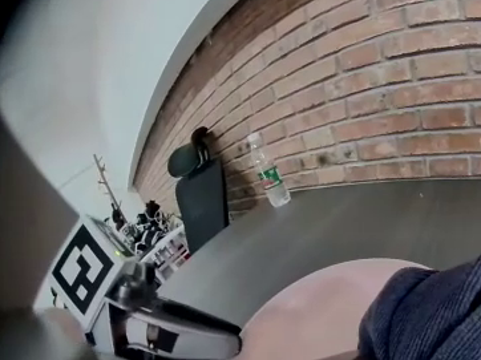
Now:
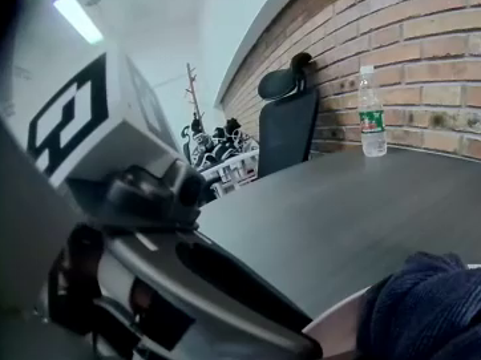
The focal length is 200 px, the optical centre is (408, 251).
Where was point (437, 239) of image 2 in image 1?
[324, 258]
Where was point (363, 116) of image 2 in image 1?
[261, 175]
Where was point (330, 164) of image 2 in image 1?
[249, 220]
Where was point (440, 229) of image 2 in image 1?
[326, 250]
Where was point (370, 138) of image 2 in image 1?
[273, 191]
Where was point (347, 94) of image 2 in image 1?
[246, 156]
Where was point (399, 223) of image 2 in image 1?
[299, 256]
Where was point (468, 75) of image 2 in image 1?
[332, 117]
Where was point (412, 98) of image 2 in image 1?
[298, 147]
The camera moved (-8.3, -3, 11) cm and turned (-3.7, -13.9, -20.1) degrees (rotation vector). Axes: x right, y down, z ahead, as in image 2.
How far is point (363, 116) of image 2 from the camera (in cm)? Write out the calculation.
In image 1: (261, 175)
Lens distortion: too large to triangulate
Estimated depth ≈ 43.6 cm
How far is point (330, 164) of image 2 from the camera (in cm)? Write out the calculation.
In image 1: (249, 220)
Lens distortion: too large to triangulate
Estimated depth ≈ 48.0 cm
